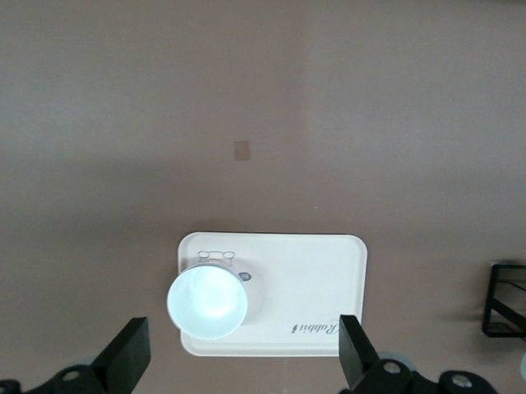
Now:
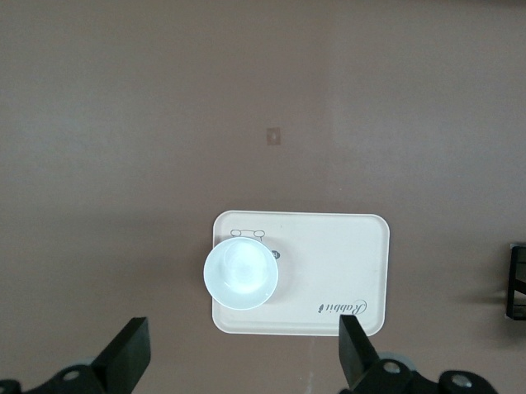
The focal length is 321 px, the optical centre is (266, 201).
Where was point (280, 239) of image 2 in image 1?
[251, 261]
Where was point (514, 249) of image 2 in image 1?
[494, 267]
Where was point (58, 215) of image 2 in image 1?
[6, 237]
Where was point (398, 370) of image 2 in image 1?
on the gripper
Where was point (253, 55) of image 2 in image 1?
[218, 58]
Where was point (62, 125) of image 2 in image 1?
[1, 139]
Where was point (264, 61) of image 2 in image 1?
[230, 65]
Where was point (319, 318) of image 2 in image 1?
[292, 338]
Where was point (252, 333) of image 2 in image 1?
[223, 354]
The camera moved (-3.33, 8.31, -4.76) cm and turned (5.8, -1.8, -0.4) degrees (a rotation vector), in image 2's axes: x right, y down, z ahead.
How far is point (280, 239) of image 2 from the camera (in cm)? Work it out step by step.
In image 1: (251, 261)
Lens distortion: small
With the camera's turn undone = (251, 261) rotated by (-5.8, 1.8, 0.4) degrees = (260, 295)
Parallax in y = 295 - 239 = 56 px
Pixels from centre = 295 - 201 = 94 px
Depth = (focal length * move down - pixels from centre * move ahead) / parallax = (321 * 8.31 - 94 * (-4.76)) / 56 = (2667.51 - (-447.44)) / 56 = 3114.95 / 56 = 55.6 cm
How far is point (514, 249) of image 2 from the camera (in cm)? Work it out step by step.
In image 1: (494, 267)
Lens distortion: small
With the camera's turn undone = (494, 267) rotated by (-5.8, 1.8, 0.4) degrees = (515, 305)
Parallax in y = 305 - 249 = 56 px
Pixels from centre = 305 - 201 = 104 px
Depth = (focal length * move down - pixels from centre * move ahead) / parallax = (321 * 8.31 - 104 * (-4.76)) / 56 = (2667.51 - (-495.04)) / 56 = 3162.55 / 56 = 56.5 cm
